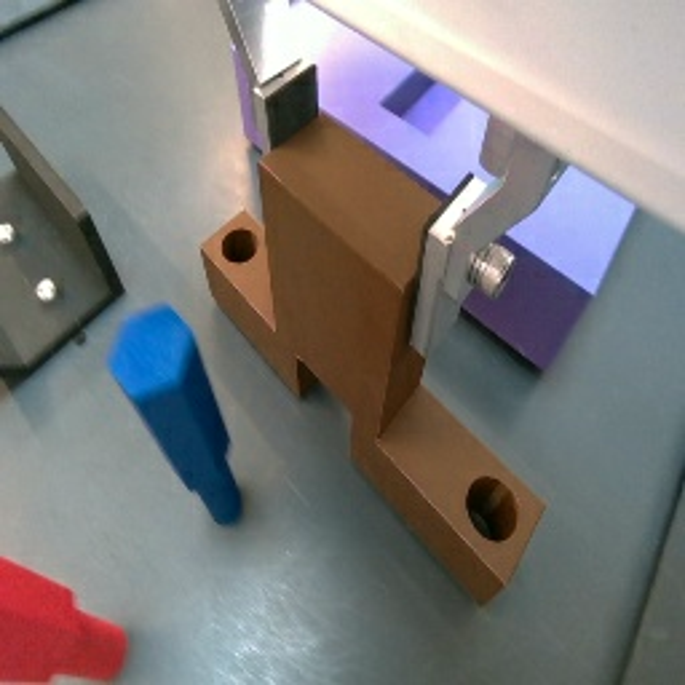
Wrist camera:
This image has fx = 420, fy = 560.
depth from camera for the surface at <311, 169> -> The depth is 13.7 centimetres.
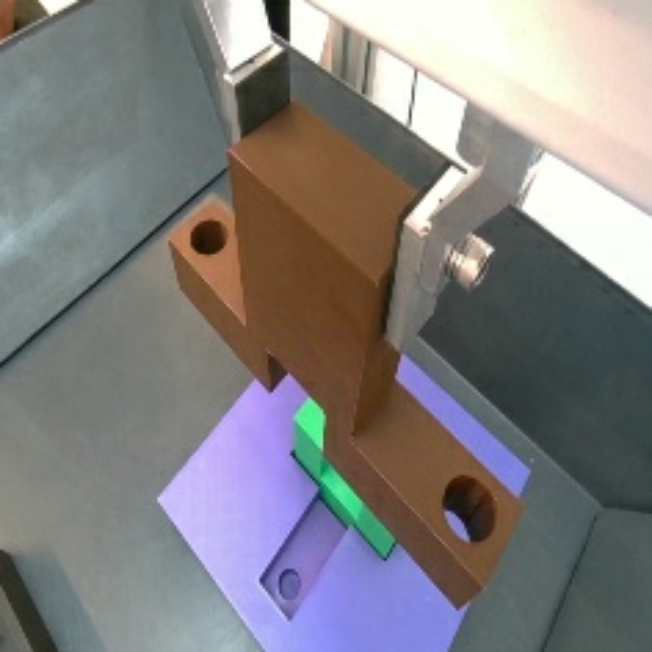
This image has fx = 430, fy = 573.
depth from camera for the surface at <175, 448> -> The depth is 42.8 centimetres.
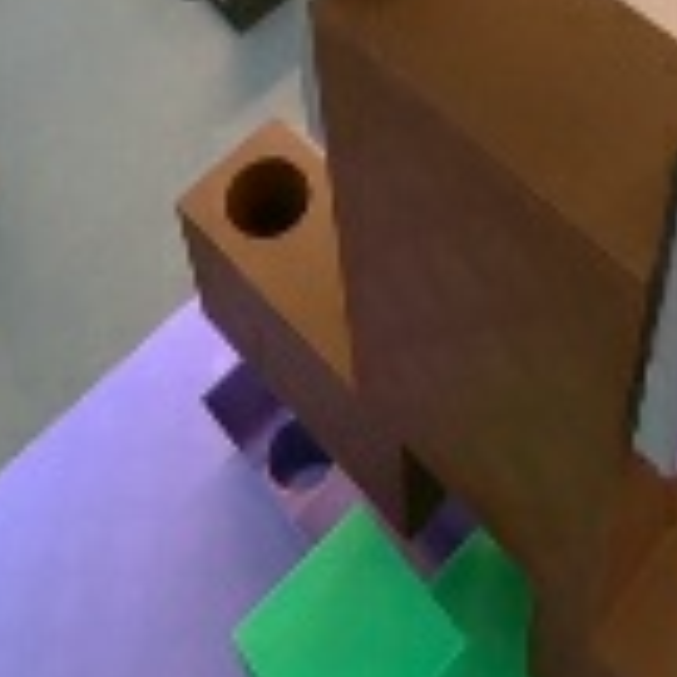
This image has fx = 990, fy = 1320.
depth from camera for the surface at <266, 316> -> The depth is 22.4 centimetres.
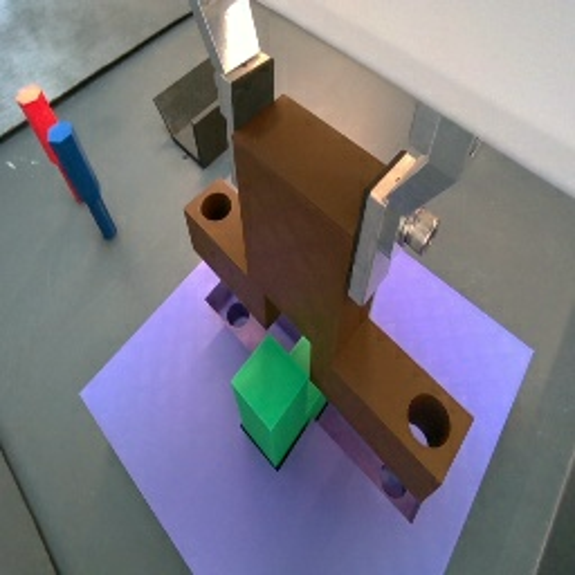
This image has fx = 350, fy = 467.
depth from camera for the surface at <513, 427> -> The depth is 27.8 centimetres.
